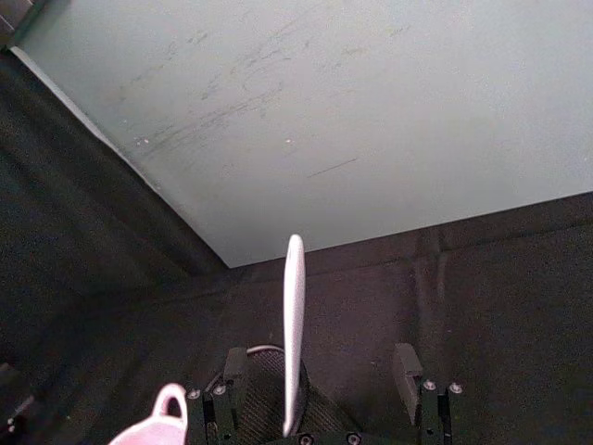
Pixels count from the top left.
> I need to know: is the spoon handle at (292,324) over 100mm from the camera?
Yes.
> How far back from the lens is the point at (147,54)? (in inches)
I'd say 27.2in.
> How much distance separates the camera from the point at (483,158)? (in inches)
Close to 25.5in.
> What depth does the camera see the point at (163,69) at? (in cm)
It's 70.5cm away.
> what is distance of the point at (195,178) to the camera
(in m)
About 0.888m from the camera.
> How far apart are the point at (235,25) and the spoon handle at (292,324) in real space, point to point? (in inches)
I get 22.7in.
